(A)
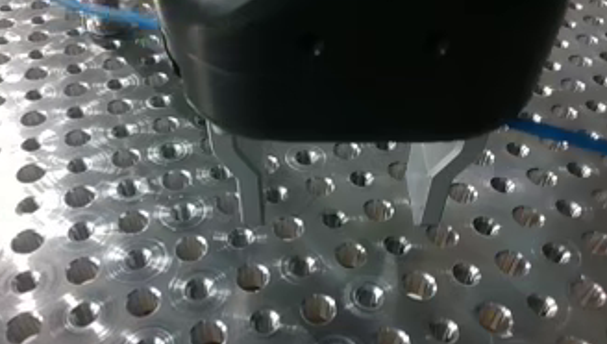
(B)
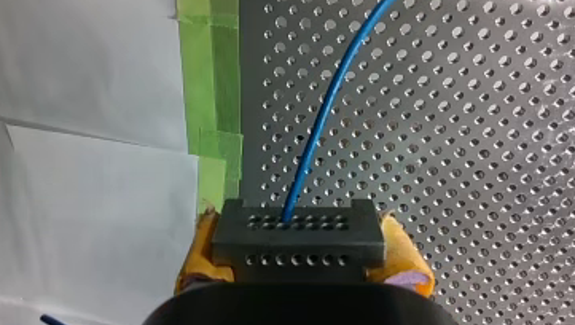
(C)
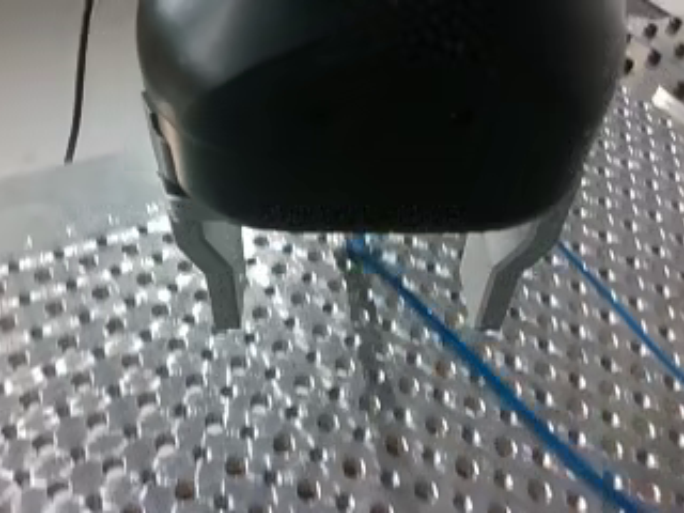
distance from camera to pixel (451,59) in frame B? Approx. 39.1 cm
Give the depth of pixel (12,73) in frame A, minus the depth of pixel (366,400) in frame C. -5.5 cm
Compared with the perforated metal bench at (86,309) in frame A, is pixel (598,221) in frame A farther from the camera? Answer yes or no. Yes
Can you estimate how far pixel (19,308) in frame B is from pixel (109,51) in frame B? Approx. 36.0 cm
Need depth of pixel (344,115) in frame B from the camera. Approx. 41.5 cm
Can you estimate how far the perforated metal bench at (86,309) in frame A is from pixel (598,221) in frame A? Approx. 14.8 cm
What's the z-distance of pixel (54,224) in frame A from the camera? Approx. 16.2 cm
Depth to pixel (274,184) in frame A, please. Approx. 17.7 cm
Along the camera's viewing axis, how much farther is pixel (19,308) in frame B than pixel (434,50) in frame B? Approx. 19.8 cm
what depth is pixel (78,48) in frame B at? Approx. 42.1 cm
